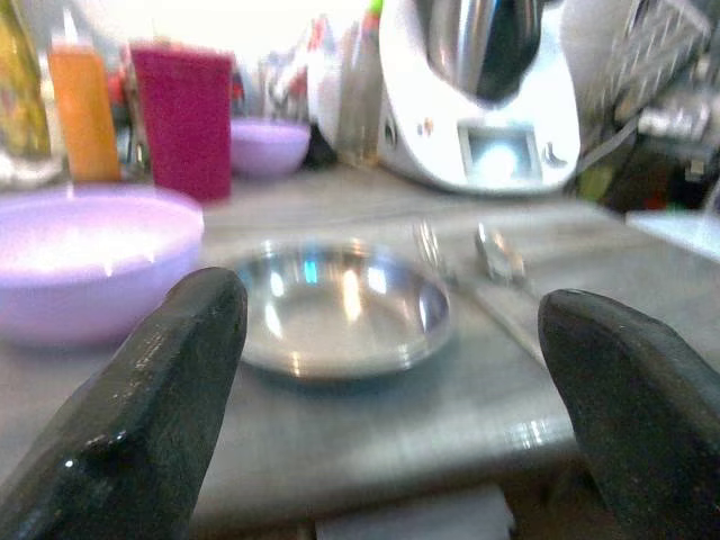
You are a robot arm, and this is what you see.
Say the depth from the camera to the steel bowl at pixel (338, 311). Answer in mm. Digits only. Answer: 304
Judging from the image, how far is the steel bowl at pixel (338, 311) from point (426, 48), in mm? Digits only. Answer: 490
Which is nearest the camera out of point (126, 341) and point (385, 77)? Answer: point (126, 341)
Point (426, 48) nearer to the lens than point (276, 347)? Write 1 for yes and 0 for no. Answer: 0
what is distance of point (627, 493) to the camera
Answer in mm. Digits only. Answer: 72
